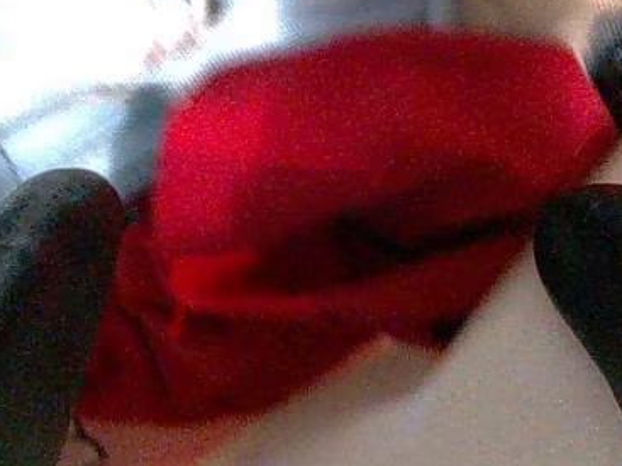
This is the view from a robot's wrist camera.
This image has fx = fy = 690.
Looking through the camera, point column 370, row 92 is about 10.7 cm away.
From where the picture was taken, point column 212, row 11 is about 11.0 cm away.
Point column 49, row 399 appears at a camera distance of 7.7 cm.
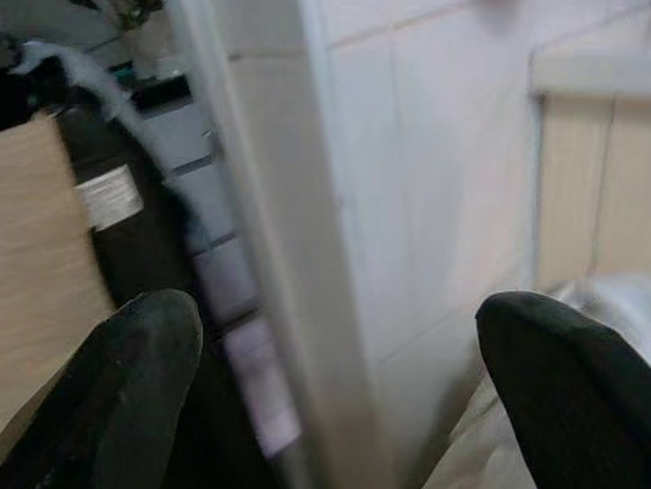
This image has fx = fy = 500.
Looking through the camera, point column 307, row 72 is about 33.7 cm away.
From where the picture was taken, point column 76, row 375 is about 6.6 cm away.
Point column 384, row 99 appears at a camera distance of 37.4 cm.
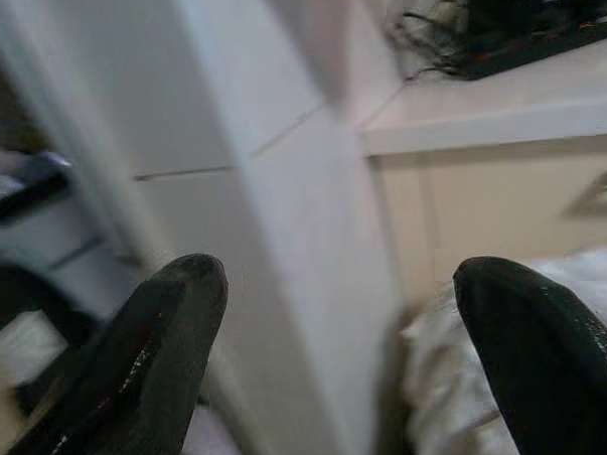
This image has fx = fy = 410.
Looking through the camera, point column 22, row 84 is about 33.4 cm away.
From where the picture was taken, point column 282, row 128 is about 35.6 cm away.
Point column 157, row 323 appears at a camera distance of 6.7 cm.
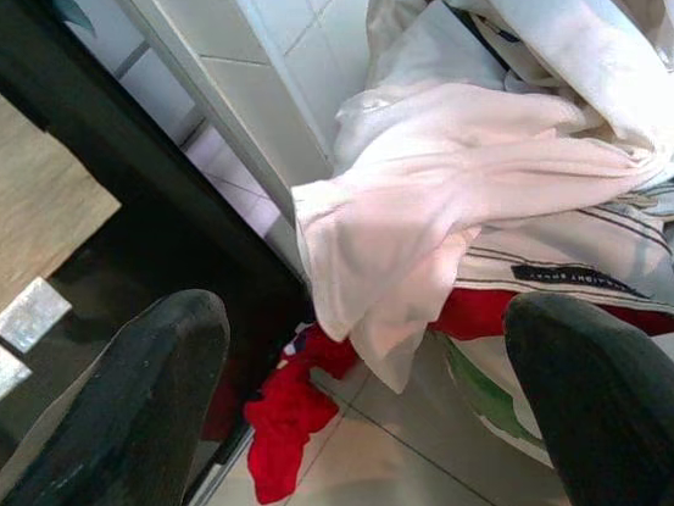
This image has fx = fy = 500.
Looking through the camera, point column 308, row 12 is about 48.2 cm away.
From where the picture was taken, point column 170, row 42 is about 55.7 cm away.
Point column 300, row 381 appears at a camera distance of 90.5 cm.
